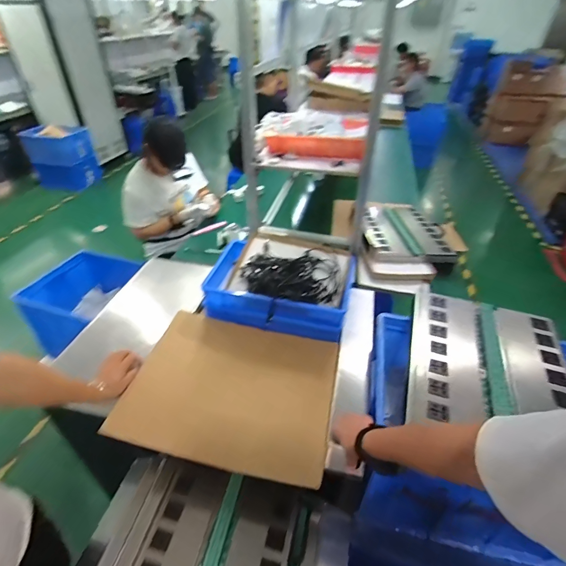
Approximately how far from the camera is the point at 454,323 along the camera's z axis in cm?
92.8

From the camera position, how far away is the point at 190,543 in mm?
794

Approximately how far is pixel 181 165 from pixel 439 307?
125.2 centimetres

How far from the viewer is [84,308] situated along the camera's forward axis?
177.6 cm

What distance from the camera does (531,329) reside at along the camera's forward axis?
2.900ft

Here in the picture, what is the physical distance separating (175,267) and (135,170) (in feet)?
1.833

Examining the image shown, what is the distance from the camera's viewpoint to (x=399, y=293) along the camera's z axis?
1.246m

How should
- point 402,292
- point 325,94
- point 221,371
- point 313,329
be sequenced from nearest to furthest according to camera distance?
point 221,371, point 313,329, point 402,292, point 325,94

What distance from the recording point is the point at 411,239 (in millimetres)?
1455

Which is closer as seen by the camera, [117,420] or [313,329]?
[117,420]

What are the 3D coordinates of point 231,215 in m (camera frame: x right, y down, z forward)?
(-0.275, -0.361, 1.851)

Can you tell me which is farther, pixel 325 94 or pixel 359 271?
pixel 325 94

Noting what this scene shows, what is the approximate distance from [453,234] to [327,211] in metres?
0.940

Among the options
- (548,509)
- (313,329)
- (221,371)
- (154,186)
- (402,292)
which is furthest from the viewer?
(154,186)

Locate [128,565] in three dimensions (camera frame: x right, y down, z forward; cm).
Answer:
(-33.4, 61.0, 74.5)

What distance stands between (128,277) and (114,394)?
1159 mm

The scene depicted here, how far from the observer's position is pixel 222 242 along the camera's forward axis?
1566 millimetres

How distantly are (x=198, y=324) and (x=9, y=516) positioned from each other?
0.539 meters

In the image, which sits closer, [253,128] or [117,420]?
[117,420]

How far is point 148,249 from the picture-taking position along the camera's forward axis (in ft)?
6.094

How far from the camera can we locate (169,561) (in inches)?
29.71

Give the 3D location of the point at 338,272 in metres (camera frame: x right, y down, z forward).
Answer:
(0.180, -0.034, 1.115)

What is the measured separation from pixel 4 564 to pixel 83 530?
0.895 meters
